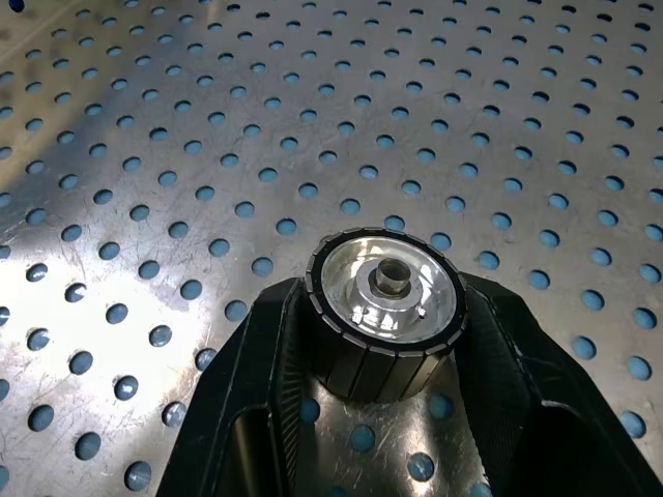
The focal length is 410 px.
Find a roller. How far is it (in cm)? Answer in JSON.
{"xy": [384, 311], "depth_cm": 8.5}
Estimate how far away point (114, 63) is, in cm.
17.2
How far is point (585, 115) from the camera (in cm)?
15.6
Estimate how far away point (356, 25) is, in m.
0.181
